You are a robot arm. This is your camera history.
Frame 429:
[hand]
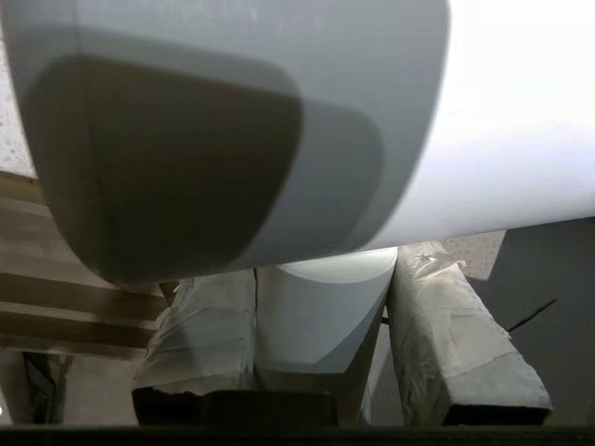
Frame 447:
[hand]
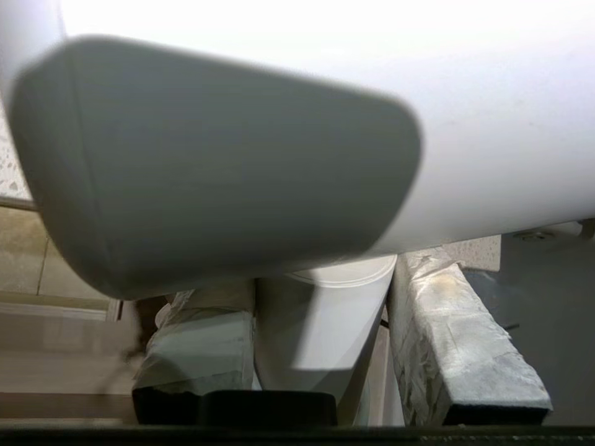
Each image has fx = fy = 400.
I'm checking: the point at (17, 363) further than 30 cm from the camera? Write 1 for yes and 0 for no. 1
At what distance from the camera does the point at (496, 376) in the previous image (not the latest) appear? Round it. 7 cm
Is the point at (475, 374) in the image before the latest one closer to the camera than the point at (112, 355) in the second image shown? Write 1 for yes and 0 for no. 1
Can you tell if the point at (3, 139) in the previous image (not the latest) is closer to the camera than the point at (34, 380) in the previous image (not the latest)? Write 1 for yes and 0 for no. 1
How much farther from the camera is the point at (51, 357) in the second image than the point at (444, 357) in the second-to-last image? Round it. 63 cm
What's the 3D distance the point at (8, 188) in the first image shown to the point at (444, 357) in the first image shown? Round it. 25 cm
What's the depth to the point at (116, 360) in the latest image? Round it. 75 cm
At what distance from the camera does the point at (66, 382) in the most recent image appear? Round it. 72 cm
